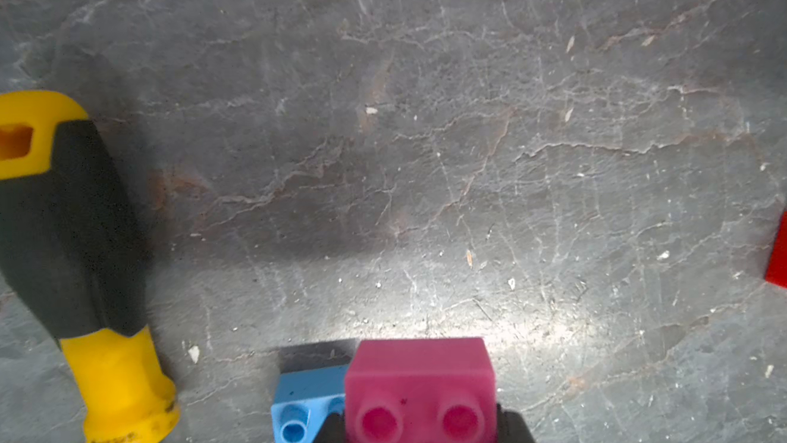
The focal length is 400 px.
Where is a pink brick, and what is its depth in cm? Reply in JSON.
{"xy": [419, 386], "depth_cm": 8.2}
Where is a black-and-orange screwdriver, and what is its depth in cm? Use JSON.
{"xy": [65, 237], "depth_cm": 10.9}
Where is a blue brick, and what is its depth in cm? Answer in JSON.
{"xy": [312, 391], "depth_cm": 14.4}
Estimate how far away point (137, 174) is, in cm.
13.6
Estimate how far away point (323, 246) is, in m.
0.150
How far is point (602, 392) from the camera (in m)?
0.182
